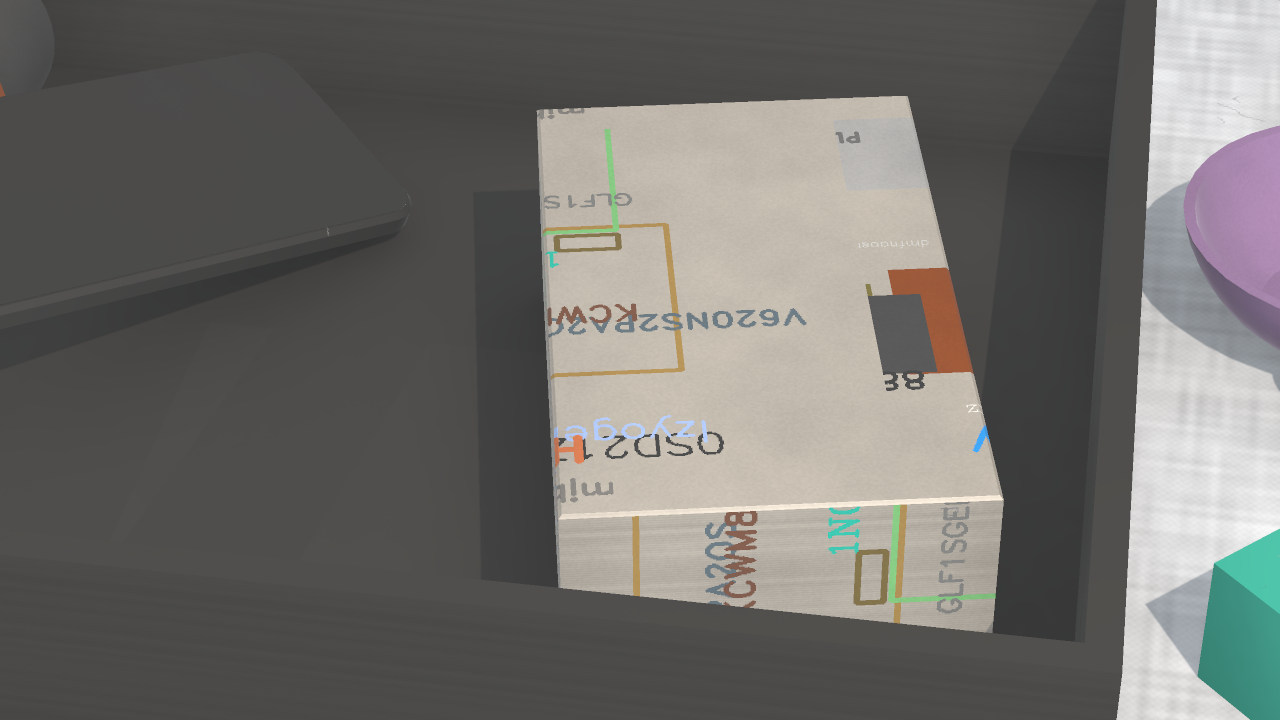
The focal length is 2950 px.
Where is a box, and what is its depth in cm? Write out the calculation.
Location: (761, 364)
Endpoints: (548, 379), (970, 363)
Size in the image = sqrt((970 - 548)^2 + (379 - 363)^2) = 422 px
Actual size: about 9.7 cm
Depth = focal length * actual size / size in the image = 2950 * 9.7 / 422 = 67.8 cm
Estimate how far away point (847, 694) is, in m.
0.597
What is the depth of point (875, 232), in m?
0.723
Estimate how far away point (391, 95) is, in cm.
88.2
